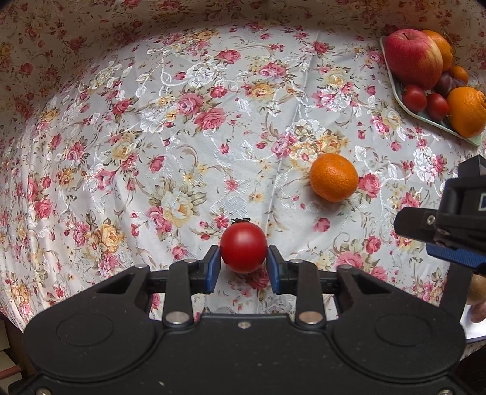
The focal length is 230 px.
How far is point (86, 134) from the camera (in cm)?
20.8
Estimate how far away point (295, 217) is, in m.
0.184
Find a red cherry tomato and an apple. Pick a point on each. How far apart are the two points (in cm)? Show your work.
Red cherry tomato: pixel (243, 242), depth ≈ 13.4 cm
Apple: pixel (414, 58), depth ≈ 15.3 cm
Difference across the image ≈ 24.9 cm
Depth difference = 15.3 - 13.4 = 1.9 cm
Straight-line distance = √(difference across the image² + depth difference²) = √(24.9² + 1.9²) = 25.0 cm
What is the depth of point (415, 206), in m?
0.180
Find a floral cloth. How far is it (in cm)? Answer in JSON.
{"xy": [132, 150], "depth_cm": 19.9}
